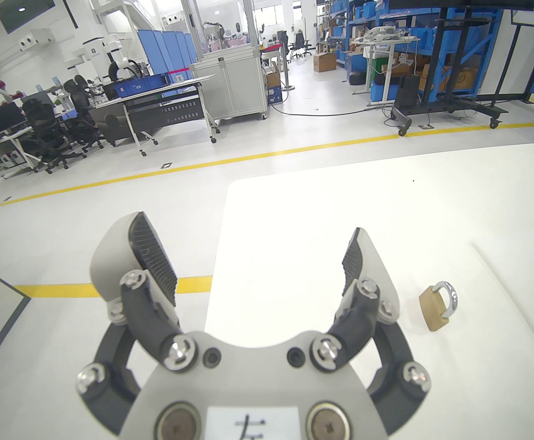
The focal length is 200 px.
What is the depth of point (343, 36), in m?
4.181
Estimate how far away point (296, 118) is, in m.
2.707
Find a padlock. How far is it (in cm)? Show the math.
Location: (433, 311)
Opposite edges: (431, 286), (447, 323)
Span in the image = √((447 − 431)² + (323 − 286)²) = 40 px
True span ≈ 4.2 cm
Depth = focal length × true span ÷ span in the image = 200 × 4.2 ÷ 40 = 21.0 cm
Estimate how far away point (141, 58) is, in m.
5.495
